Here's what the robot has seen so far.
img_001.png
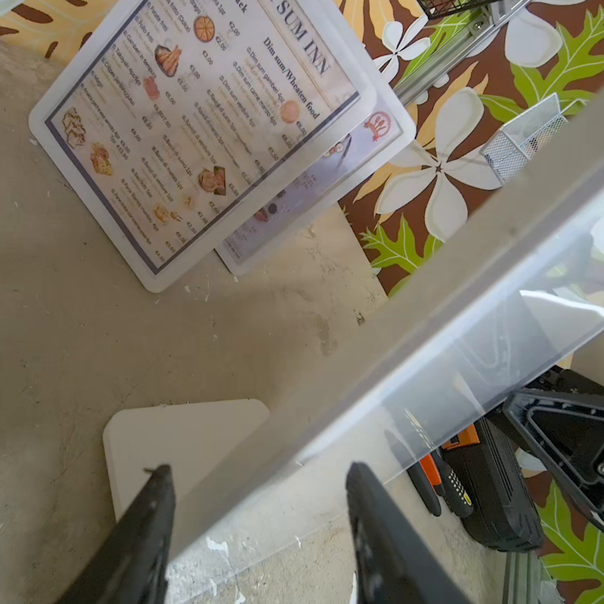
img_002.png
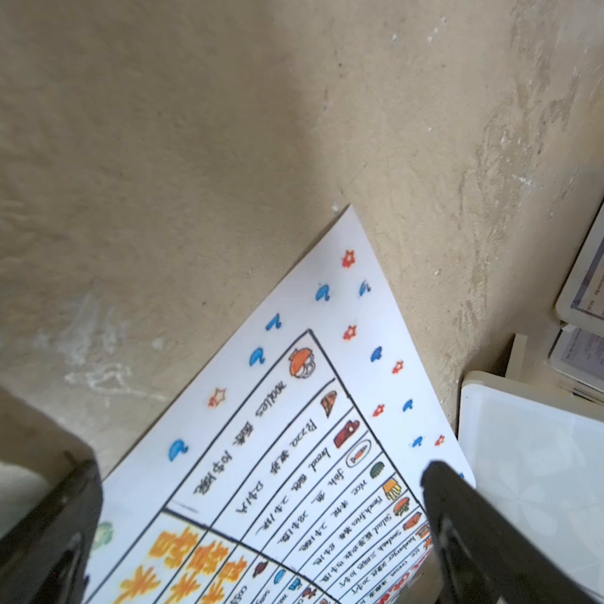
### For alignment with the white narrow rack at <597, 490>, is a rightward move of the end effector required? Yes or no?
Yes

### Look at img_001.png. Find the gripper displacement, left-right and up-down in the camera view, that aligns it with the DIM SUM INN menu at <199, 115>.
4.9 centimetres to the left; 6.4 centimetres up

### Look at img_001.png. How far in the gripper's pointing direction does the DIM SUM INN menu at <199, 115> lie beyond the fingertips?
~22.2 centimetres

